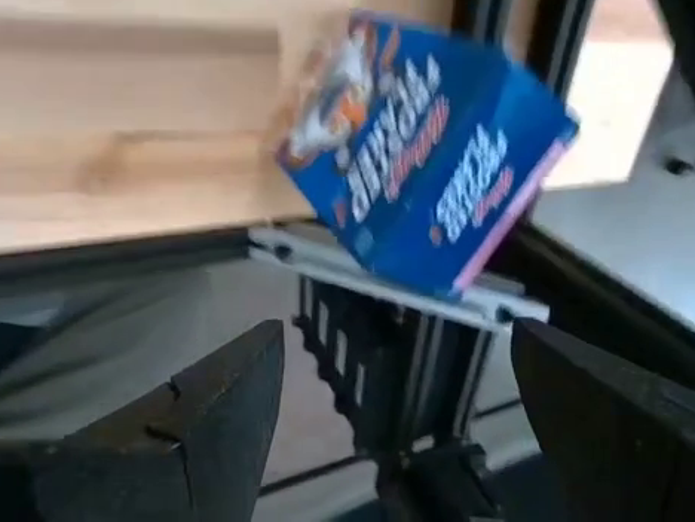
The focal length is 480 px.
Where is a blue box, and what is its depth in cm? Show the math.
Pixel: (423, 150)
Opposite edges: (340, 244), (483, 44)
Span in pixels = sqrt((483 - 340)^2 + (244 - 44)^2) = 246 px
True span ≈ 7.5 cm
Distance = focal length * true span / span in pixels = 480 * 7.5 / 246 = 14.6 cm
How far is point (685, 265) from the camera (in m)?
1.444
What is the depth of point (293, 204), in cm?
25.7
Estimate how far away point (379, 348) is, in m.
0.354
